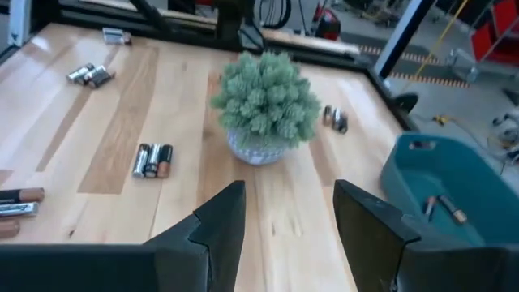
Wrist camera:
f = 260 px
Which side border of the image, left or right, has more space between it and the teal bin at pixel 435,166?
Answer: left
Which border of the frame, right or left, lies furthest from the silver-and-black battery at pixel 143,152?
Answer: right
